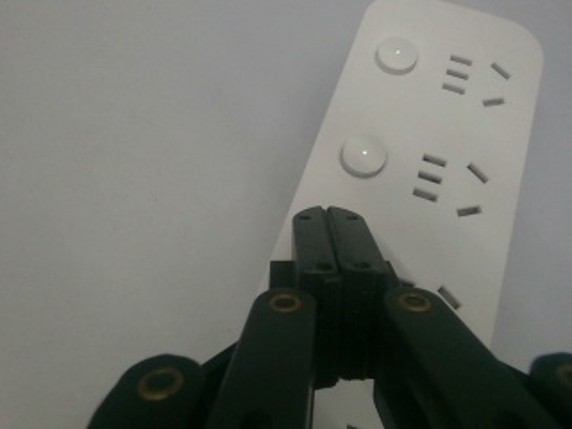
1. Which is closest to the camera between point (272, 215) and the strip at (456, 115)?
The strip at (456, 115) sits closer.
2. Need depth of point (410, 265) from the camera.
Depth: 11.6 cm.
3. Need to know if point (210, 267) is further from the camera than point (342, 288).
yes
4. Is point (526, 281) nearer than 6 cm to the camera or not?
no
